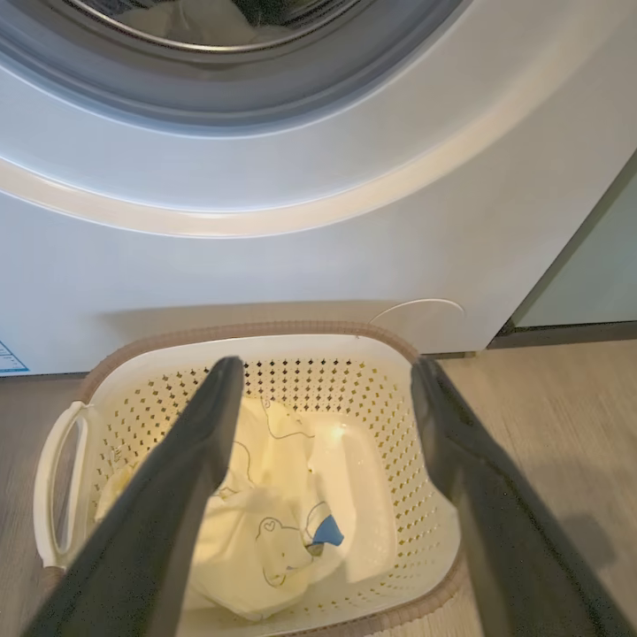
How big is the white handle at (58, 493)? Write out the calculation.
Real size ≈ 10.0 cm
Opposite edges: (54, 566), (63, 412)
Size in the image = √((63 - 54)² + (566 - 412)²) = 154 px
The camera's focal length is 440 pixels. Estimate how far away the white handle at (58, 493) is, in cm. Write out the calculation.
Distance from the camera = focal length · real size / size in the image = 440 · 10.0 / 154 = 28.6 cm
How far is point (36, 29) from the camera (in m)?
0.218
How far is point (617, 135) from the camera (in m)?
0.288
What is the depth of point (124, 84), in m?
0.247
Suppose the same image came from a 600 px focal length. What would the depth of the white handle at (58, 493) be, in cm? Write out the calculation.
Distance from the camera = focal length · real size / size in the image = 600 · 10.0 / 154 = 39.0 cm
